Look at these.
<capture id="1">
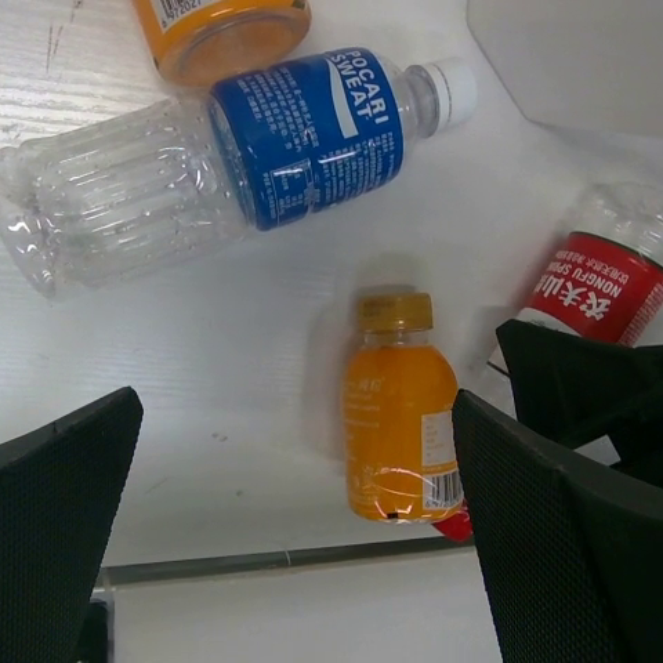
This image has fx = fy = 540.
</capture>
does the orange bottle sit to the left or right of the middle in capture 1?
left
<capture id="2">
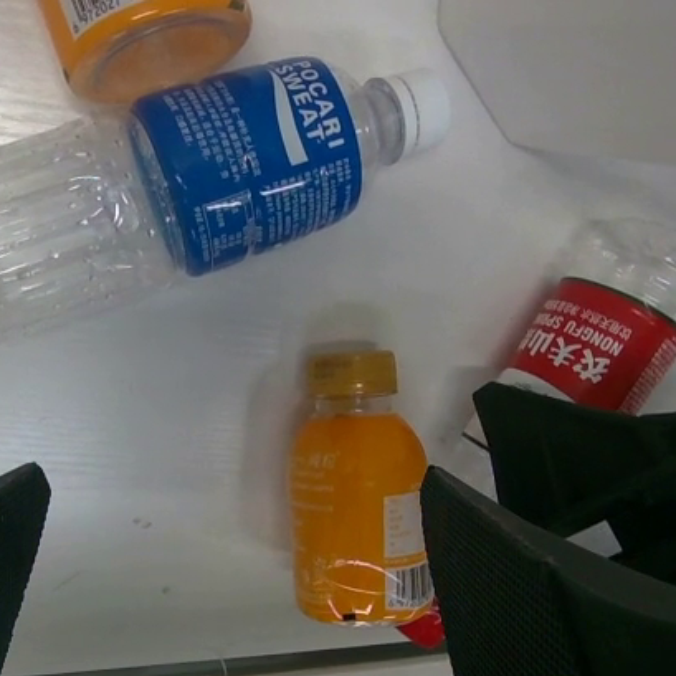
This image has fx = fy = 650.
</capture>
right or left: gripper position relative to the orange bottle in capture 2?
right
